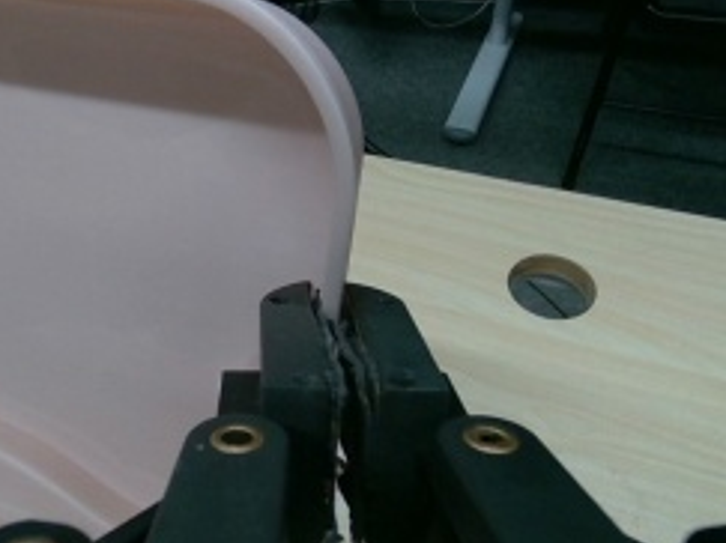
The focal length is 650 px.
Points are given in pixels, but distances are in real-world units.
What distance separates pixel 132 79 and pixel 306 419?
7.8cm

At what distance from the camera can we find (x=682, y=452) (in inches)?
13.20

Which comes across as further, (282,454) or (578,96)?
(578,96)

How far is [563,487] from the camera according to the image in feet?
0.210

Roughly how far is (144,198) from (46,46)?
3.6 cm

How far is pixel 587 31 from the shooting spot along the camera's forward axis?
1.701 m

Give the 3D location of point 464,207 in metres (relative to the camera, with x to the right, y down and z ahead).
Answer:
(0.065, -0.042, 0.447)

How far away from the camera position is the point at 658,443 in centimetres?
33.8

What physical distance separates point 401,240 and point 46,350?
0.945 ft

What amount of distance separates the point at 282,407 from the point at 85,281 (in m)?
0.100

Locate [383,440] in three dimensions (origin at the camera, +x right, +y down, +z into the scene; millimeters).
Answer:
(2, 20, 76)

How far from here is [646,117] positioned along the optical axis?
58.57 inches

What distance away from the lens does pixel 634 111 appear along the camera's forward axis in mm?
1497

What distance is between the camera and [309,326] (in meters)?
0.090

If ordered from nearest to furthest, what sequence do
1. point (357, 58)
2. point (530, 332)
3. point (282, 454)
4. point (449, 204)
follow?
point (282, 454)
point (530, 332)
point (449, 204)
point (357, 58)

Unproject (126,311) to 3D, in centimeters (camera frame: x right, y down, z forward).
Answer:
(-5.8, 1.0, 15.3)

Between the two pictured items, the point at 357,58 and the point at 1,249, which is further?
the point at 357,58

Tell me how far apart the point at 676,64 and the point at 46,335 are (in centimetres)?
172.0

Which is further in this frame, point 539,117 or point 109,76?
point 539,117

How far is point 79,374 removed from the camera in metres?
0.163

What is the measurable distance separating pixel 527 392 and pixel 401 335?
28.4cm

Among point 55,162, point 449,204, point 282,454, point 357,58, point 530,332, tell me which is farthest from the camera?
point 357,58

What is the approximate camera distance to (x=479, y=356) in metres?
0.371
